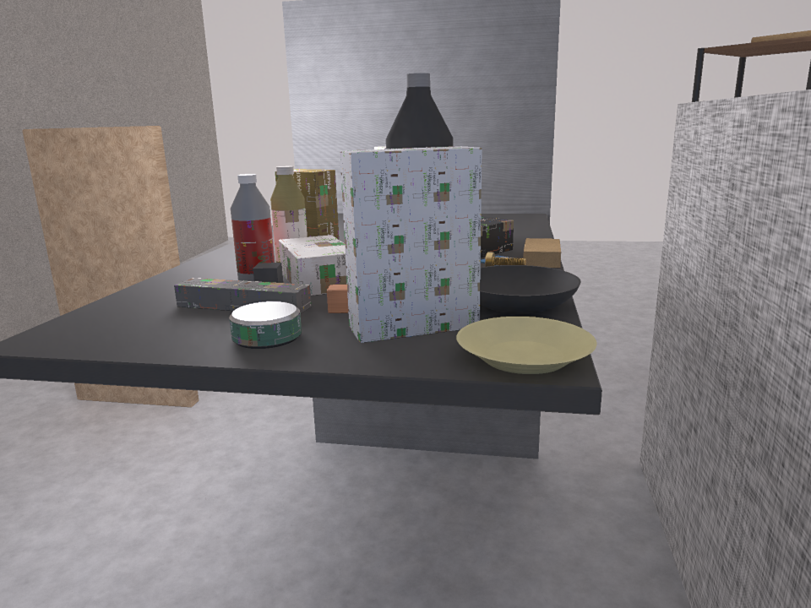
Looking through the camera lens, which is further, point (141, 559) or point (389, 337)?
point (141, 559)

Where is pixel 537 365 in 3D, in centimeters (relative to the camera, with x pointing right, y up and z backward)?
(12.9, -6.0, -57.5)

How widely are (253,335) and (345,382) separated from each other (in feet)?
0.463

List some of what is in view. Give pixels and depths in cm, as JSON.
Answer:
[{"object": "bowl", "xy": [525, 285], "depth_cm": 88.6}]

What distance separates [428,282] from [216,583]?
1091 millimetres

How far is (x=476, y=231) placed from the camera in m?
0.712

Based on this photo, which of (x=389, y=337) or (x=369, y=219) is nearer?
(x=369, y=219)

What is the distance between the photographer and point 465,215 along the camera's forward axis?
702mm

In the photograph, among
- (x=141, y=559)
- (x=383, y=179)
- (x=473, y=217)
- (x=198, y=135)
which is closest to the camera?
(x=383, y=179)

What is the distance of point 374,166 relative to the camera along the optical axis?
653 mm

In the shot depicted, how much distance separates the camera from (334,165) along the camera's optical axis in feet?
5.661

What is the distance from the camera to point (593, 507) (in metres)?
1.646

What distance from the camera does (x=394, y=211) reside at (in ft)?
2.213

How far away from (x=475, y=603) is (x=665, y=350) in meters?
0.814

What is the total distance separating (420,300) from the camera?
28.13 inches

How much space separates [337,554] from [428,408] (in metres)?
0.566

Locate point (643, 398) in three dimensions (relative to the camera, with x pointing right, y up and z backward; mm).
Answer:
(922, -365, -2279)

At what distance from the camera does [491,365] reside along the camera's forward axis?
0.625 meters
